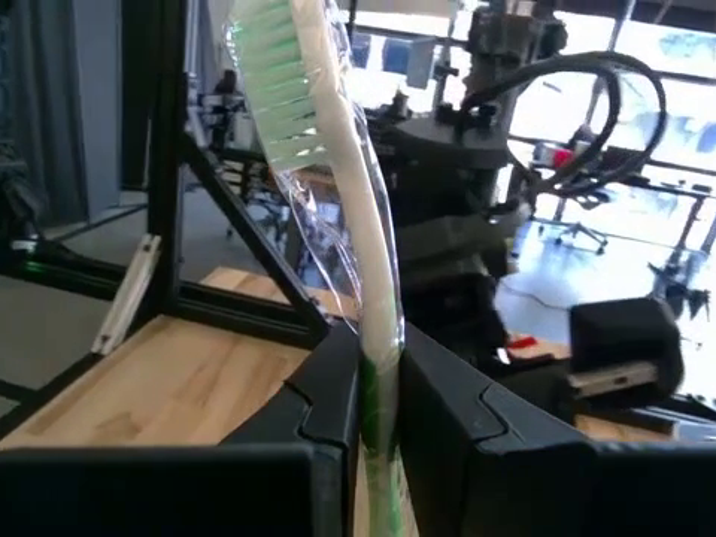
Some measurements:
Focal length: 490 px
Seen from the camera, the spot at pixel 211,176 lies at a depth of 0.555 metres.
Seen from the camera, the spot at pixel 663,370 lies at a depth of 0.213 metres.
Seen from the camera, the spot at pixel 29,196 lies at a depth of 0.647 metres.
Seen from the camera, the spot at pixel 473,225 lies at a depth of 0.208 metres.
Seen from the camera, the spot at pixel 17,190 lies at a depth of 0.629 metres.
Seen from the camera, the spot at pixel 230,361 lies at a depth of 0.553 metres.
